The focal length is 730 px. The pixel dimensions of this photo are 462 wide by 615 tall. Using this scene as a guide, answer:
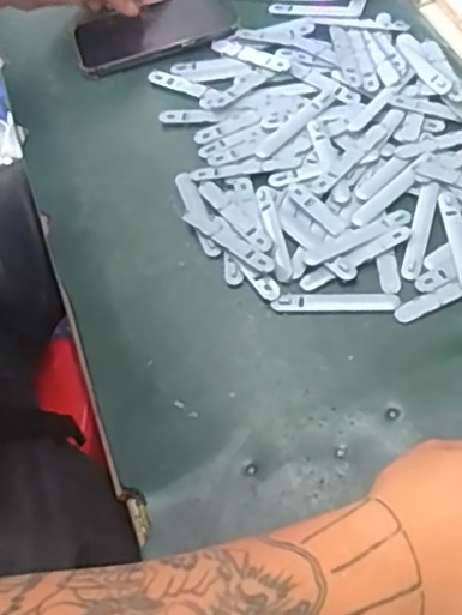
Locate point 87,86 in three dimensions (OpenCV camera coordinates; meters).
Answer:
(-0.139, -0.216, 0.726)

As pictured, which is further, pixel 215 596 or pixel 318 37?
pixel 318 37

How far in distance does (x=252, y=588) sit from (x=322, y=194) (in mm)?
376

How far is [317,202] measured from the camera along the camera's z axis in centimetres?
59.4

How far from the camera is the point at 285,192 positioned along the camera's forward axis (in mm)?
607

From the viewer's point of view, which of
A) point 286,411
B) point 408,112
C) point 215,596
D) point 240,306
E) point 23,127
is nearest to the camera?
point 215,596

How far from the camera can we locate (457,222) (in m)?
0.562

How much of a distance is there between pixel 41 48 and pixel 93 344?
374mm

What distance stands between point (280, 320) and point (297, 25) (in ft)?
1.132

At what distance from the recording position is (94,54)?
736mm

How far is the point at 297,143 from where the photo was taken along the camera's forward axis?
0.634m

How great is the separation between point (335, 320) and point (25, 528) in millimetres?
273

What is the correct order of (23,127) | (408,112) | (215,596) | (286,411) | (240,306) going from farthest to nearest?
(23,127)
(408,112)
(240,306)
(286,411)
(215,596)

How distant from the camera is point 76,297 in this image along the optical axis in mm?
583

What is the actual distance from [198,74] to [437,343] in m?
0.366

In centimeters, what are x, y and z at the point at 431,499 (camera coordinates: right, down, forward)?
(9.2, 8.8, 32.7)

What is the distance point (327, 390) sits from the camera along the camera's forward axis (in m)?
0.509

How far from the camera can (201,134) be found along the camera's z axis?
0.661 m

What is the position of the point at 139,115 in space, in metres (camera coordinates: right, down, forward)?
(-0.084, -0.180, 0.692)

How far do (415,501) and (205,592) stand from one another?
10.4 cm

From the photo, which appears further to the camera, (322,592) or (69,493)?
(69,493)

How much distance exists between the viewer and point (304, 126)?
0.642 metres
